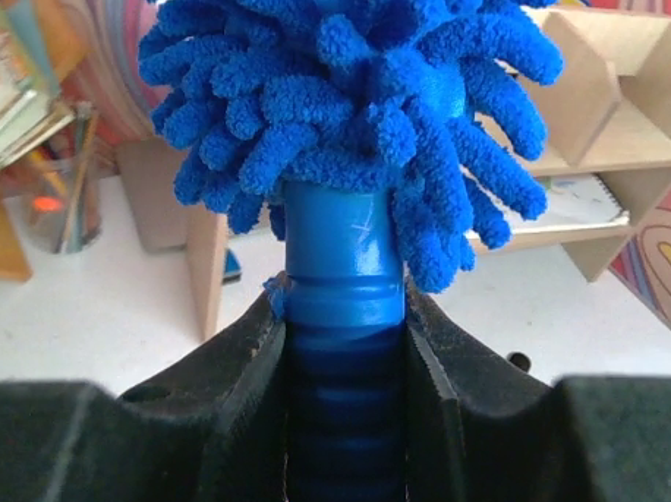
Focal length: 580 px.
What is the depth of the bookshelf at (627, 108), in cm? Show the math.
Actual span ≈ 34.1 cm
Edges: (611, 260), (637, 14)
Span in pixels = sqrt((637 - 611)^2 + (260 - 14)^2) = 247 px
Depth = focal length * actual span / span in pixels = 580 * 34.1 / 247 = 80.1 cm
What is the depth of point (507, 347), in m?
0.751
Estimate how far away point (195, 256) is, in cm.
65.5
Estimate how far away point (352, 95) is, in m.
0.101
